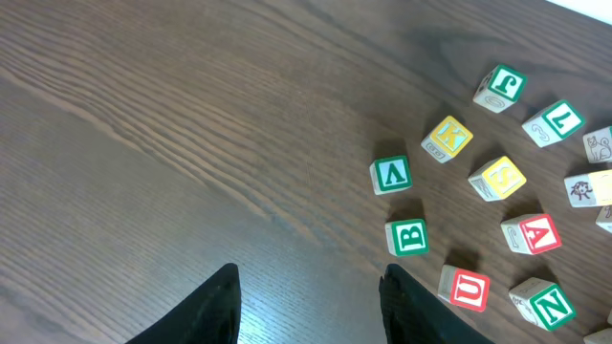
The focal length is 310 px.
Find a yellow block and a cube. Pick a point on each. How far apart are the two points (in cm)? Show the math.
Yellow block: at (504, 178), depth ≈ 28.0 cm
Cube: at (449, 138), depth ≈ 28.9 cm
Difference in the image plane ≈ 5.9 cm
Depth difference = 28.9 − 28.0 = 0.9 cm
Total distance = √(difference in the image plane² + depth difference²) = √(5.9² + 0.9²) = 6.0 cm
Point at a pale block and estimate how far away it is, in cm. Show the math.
Location: (598, 139)
Edges: (597, 131), (597, 162)
Size in the image = 162 − 131 = 31 px
True size ≈ 3.1 cm
Depth = focal length × true size / size in the image = 310 × 3.1 / 31 = 31.0 cm
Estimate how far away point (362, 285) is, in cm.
30.0
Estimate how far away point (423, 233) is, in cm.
27.6
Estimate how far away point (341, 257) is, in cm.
30.6
